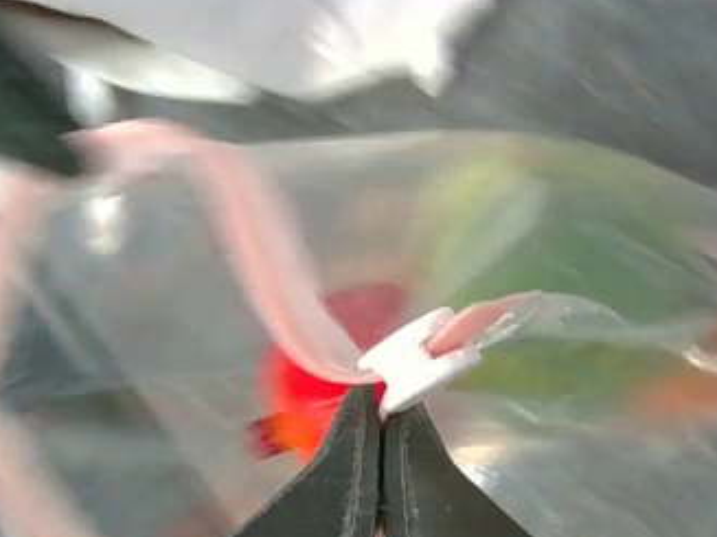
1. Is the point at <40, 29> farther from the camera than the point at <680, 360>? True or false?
true
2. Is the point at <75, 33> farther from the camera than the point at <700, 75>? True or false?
true
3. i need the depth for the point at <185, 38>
19.4 inches
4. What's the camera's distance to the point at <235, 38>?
20.3 inches
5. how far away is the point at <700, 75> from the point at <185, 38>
11.3 inches
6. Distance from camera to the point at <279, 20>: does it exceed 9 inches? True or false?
true
